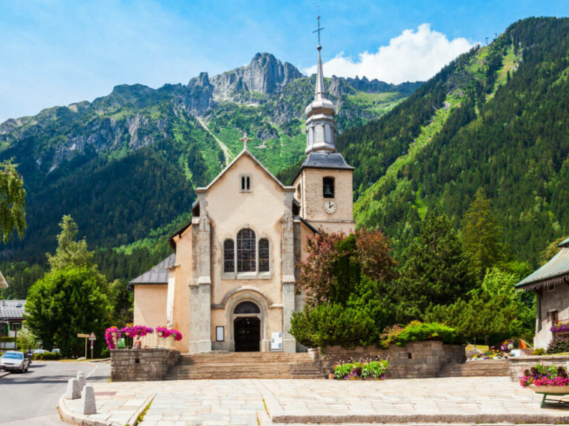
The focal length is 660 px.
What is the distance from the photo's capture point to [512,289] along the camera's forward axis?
5582 cm

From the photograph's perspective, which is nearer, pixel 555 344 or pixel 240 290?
pixel 555 344

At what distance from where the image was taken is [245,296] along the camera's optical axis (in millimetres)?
39517

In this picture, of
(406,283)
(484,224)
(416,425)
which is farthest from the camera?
(484,224)

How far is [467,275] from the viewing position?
151 ft

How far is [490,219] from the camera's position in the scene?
73.1 m

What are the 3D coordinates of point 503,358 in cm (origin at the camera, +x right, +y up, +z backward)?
(1036, -690, -3105)

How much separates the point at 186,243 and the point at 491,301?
20851mm

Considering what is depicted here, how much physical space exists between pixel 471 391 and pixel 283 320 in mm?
18147

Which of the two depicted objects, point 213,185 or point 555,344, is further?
point 213,185

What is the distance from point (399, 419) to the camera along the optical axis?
1471 centimetres

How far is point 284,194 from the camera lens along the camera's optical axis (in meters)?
41.0

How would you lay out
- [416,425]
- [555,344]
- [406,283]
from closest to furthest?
1. [416,425]
2. [555,344]
3. [406,283]

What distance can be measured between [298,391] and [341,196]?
2897cm

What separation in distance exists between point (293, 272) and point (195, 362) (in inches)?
370

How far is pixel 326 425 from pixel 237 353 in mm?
20716

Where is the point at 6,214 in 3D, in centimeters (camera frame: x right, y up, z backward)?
(-1469, -10, -3453)

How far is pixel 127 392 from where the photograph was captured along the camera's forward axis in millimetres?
21812

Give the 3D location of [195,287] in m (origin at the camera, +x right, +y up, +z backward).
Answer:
(-5.32, -4.45, -38.94)

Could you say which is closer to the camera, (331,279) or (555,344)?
(555,344)

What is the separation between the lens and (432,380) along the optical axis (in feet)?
87.9

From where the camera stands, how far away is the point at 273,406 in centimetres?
1657

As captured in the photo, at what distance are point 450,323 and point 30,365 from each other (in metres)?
29.7
